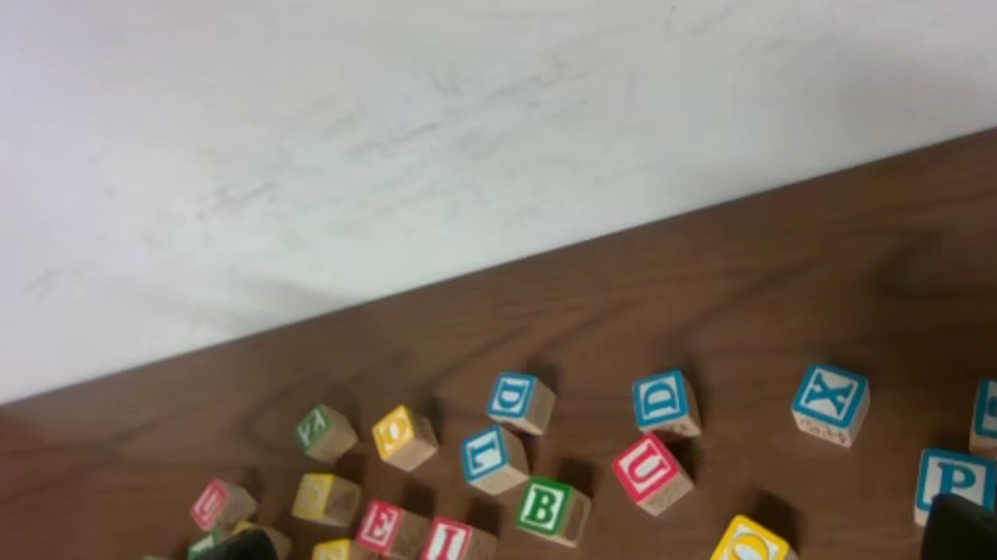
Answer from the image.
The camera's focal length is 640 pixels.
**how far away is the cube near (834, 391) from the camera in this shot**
32.4 cm.

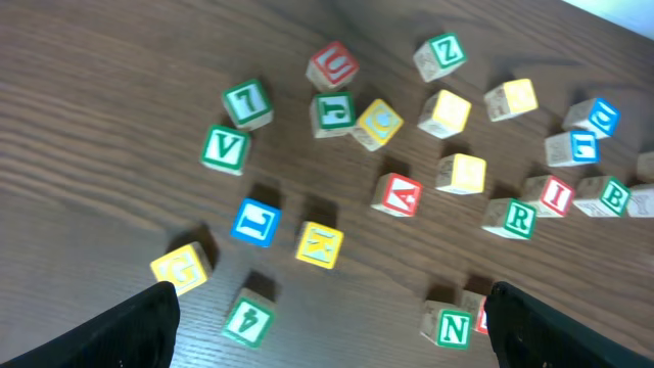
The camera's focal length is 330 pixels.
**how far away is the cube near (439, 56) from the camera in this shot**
29.6 cm.

